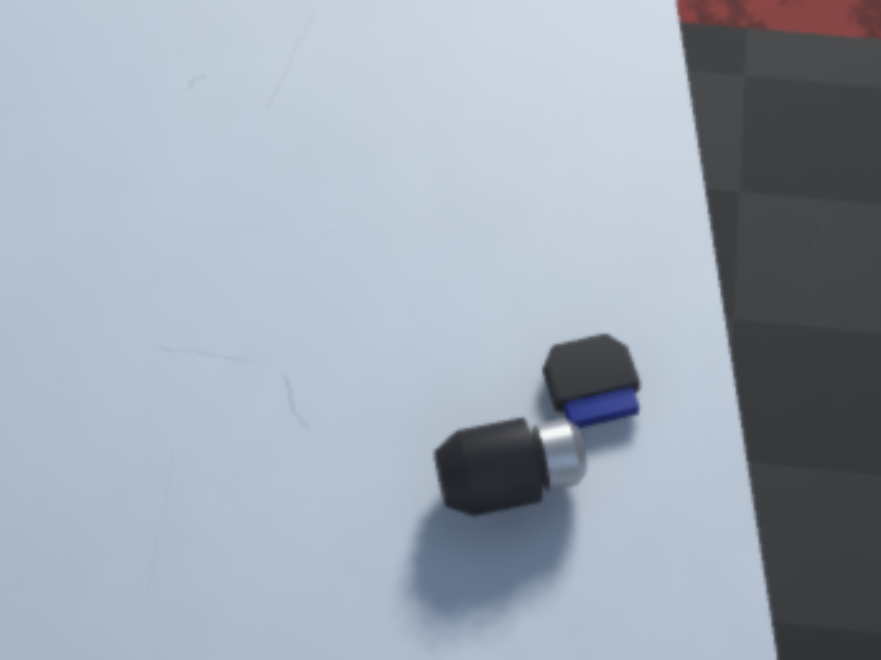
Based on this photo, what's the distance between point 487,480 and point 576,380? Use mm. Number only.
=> 48
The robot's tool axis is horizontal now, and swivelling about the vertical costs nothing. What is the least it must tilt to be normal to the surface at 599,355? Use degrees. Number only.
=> 86
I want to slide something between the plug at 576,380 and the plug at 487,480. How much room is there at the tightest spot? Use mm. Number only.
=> 5
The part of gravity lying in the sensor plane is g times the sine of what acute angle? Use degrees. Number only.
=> 32
